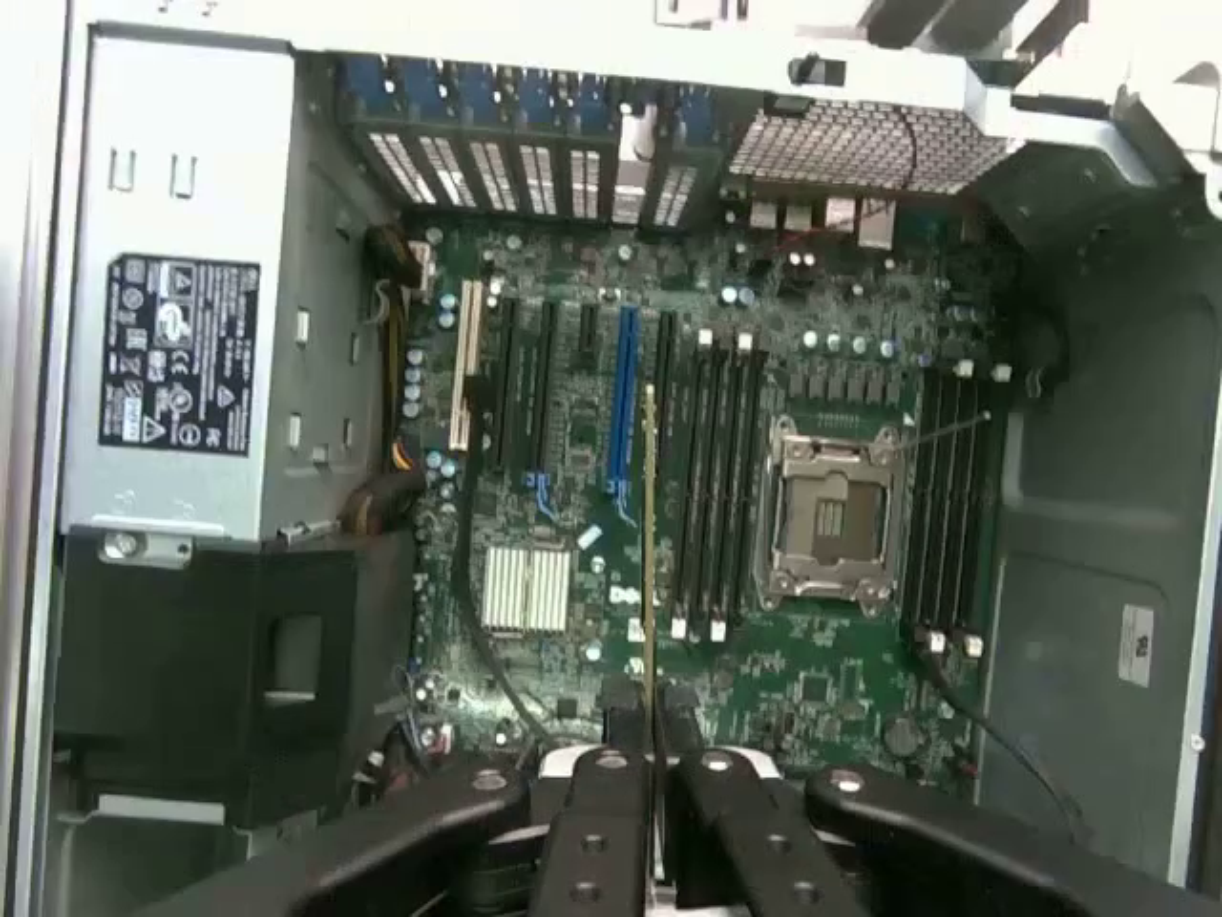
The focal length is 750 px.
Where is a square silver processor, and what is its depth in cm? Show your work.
Location: (833, 491)
Opposite edges: (822, 596), (837, 440)
Span in the image = √((837 - 822)² + (596 - 440)²) = 157 px
Physical span ≈ 8.4 cm
Depth = focal length · physical span / span in the image = 750 · 8.4 / 157 = 40.1 cm
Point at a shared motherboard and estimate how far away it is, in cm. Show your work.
Location: (825, 371)
Opposite edges: (424, 460), (994, 499)
Span in the image = √((994 - 424)² + (499 - 460)²) = 571 px
Physical span ≈ 30.8 cm
Depth = focal length · physical span / span in the image = 750 · 30.8 / 571 = 40.5 cm
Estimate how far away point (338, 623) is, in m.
0.276
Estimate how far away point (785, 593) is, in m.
0.403
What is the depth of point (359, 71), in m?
0.264
